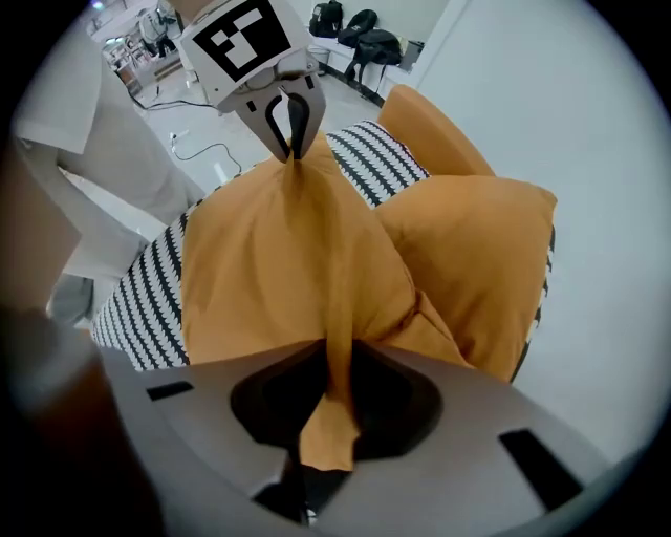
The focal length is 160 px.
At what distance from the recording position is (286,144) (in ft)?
0.571

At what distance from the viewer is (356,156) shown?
1.396 ft

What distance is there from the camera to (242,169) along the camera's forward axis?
2.891 ft

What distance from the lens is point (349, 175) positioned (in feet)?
1.334

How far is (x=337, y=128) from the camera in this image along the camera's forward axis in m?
0.925

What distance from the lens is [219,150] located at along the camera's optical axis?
884 mm

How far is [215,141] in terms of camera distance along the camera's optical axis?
88.6 cm

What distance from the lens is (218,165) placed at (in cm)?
86.8

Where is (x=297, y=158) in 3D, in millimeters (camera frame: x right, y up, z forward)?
(-58, 150, 194)

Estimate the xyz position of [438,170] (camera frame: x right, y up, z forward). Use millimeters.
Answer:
(341, 327, 441)

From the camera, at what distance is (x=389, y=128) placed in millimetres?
480

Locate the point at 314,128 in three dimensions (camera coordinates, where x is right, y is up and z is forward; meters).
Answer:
(-0.032, 0.177, 0.165)
